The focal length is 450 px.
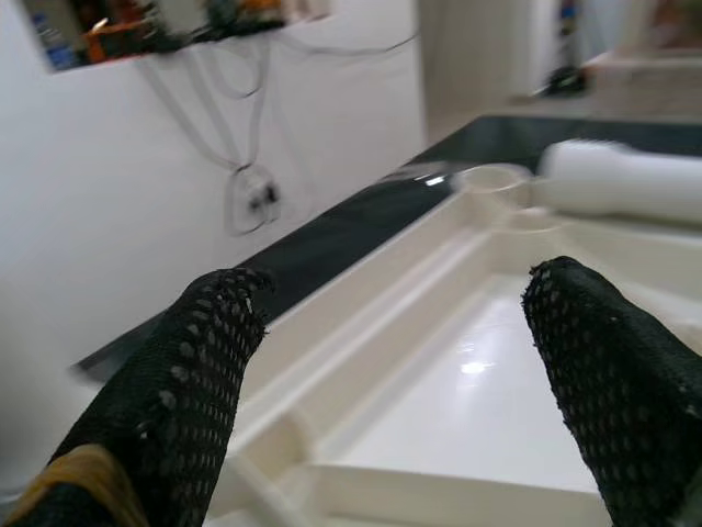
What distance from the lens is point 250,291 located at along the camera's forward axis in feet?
0.303

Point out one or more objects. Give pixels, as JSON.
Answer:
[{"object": "loose leg", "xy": [624, 176]}]

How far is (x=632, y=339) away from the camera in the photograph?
0.068 metres

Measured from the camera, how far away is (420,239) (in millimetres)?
334

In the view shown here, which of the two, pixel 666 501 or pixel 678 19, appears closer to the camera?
pixel 666 501

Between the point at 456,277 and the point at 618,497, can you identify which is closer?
the point at 618,497

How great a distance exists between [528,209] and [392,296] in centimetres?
14.9

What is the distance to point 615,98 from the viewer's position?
873mm

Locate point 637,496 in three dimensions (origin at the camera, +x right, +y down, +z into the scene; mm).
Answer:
(41, 34, 64)

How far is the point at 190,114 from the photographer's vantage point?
3.043ft

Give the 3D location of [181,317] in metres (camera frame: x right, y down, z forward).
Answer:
(-0.029, 0.010, 0.075)

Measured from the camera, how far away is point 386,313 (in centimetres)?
29.3

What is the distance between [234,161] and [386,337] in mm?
906

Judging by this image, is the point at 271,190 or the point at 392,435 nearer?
the point at 392,435

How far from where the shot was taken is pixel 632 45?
88.9 cm

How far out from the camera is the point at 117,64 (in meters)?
0.797

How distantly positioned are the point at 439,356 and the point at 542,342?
0.616ft

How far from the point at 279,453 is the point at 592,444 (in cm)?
16.5
